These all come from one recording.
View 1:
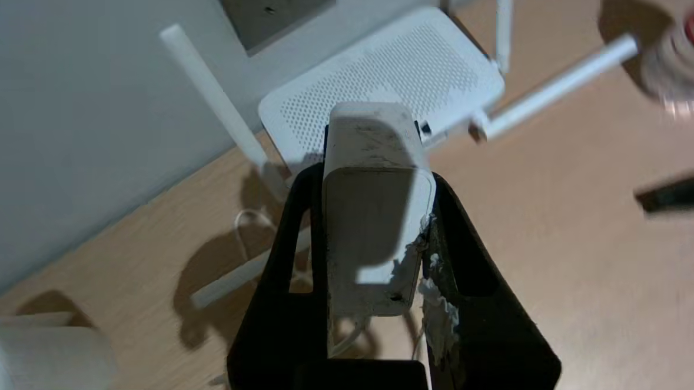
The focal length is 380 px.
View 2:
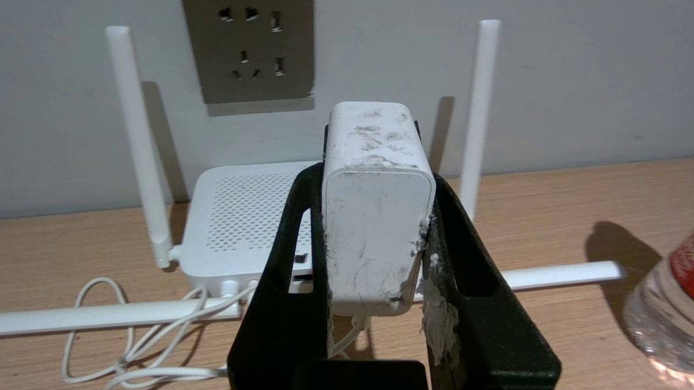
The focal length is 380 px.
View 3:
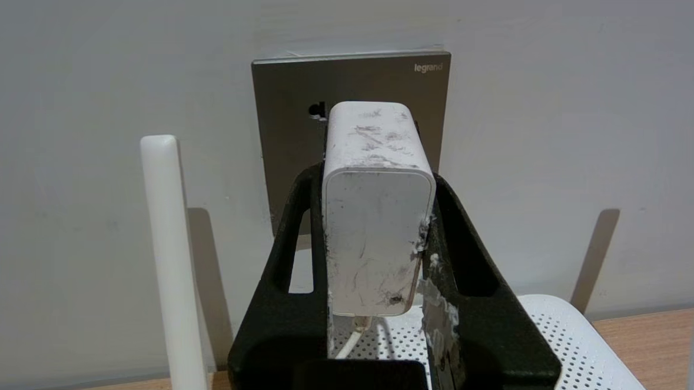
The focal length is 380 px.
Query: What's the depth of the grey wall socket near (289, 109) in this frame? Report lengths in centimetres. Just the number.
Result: 16.3
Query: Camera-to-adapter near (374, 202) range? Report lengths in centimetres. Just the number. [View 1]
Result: 10.2
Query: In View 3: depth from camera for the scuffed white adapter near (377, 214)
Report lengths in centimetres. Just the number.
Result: 10.3
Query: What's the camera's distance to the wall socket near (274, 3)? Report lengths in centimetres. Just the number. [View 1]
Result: 26.3
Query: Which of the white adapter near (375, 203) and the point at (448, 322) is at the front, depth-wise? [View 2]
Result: point at (448, 322)
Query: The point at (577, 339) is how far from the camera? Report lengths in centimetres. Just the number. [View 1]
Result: 31.1
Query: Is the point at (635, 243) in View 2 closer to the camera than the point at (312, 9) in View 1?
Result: No
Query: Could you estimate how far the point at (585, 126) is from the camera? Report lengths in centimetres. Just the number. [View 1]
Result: 36.9
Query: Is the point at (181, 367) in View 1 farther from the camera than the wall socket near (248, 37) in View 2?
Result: Yes
